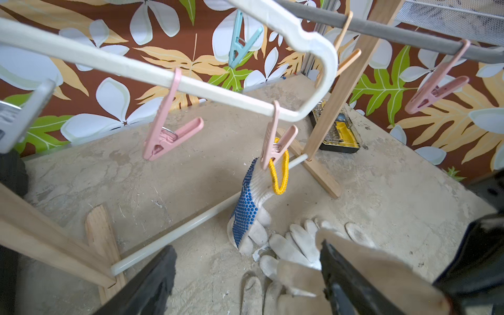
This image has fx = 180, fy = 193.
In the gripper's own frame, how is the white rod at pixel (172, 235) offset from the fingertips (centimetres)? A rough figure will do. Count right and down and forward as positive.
-13, 15, 14

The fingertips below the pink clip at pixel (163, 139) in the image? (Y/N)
Y

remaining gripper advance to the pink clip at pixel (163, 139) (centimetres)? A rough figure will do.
7

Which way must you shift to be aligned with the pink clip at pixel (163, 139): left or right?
left

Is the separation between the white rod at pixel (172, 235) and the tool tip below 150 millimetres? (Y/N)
N

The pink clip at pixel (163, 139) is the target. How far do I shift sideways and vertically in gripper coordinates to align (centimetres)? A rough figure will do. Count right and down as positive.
-7, -3

